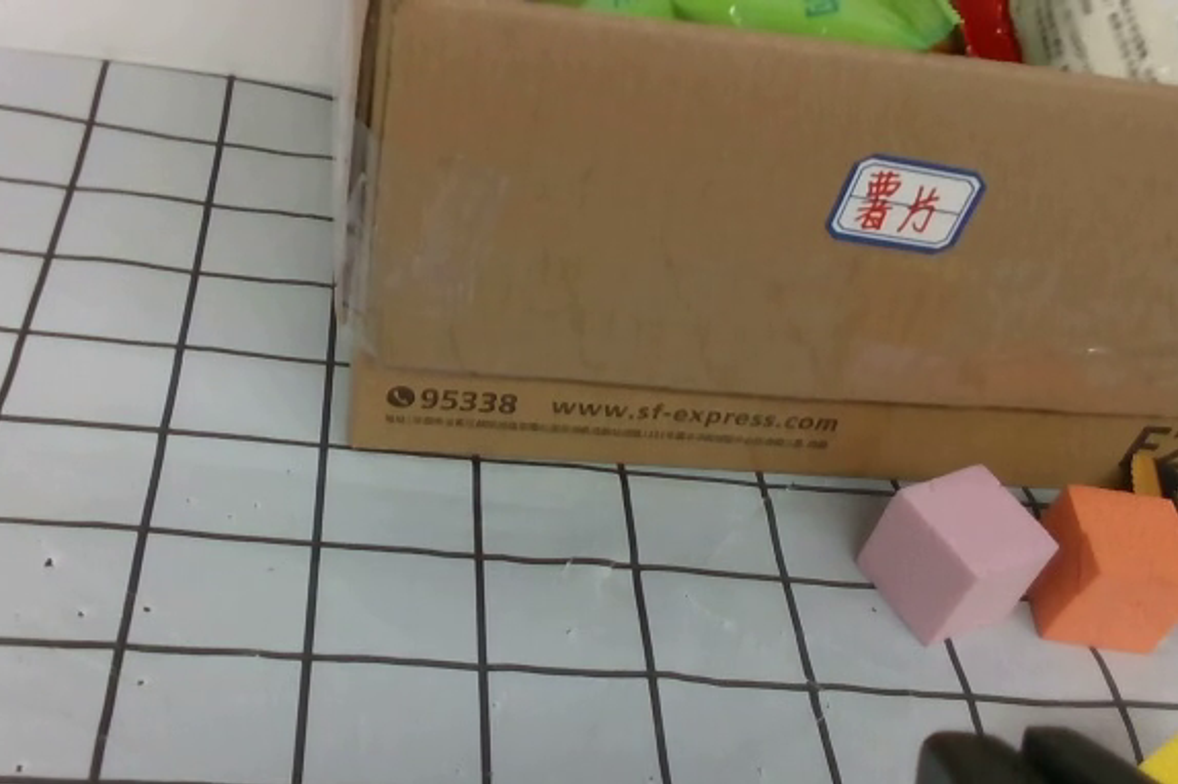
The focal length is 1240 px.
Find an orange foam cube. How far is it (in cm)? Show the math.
Pixel: (1115, 585)
Edge pixels: (1102, 647), (1126, 493)
Size in pixels = √((1126 − 1102)² + (647 − 493)²) = 156 px
True size ≈ 4.9 cm
Distance = focal length × true size ÷ size in pixels = 1240 × 4.9 ÷ 156 = 38.9 cm
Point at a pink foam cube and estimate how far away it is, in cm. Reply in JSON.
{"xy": [955, 553], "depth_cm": 36.3}
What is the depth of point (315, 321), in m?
0.437
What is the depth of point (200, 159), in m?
0.490
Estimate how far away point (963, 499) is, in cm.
37.7
